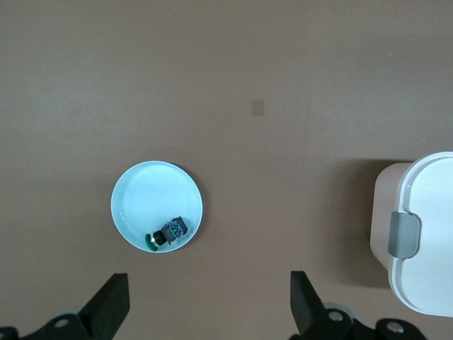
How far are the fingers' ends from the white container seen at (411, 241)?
34.1 centimetres
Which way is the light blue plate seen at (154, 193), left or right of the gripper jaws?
Left
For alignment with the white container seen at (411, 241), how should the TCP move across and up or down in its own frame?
Right by 26.4 centimetres, down by 5.1 centimetres
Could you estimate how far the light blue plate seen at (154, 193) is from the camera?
55.6 centimetres
